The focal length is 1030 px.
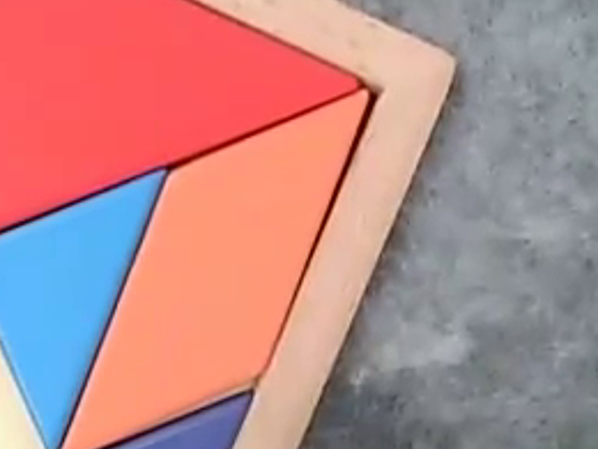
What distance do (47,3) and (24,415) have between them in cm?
6.3

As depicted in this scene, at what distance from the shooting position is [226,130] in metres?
0.16

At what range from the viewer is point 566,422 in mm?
177

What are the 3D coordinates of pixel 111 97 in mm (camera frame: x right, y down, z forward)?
(-29, -19, 161)

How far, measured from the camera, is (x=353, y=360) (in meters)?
0.17

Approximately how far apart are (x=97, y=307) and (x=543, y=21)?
0.299ft

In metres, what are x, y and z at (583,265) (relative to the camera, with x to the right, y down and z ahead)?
(0.049, 0.007, 0.180)

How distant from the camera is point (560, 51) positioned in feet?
0.61

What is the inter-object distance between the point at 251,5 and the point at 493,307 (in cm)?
6.4

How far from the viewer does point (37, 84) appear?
0.525ft

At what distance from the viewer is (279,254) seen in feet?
0.54

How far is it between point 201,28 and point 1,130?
3.4cm

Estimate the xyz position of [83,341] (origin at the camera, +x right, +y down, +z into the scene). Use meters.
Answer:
(-0.033, 0.018, 0.157)

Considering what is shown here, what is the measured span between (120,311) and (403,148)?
0.05 m

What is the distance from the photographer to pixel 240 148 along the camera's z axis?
0.537 ft

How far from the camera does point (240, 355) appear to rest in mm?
161

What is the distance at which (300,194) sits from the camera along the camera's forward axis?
0.17 meters
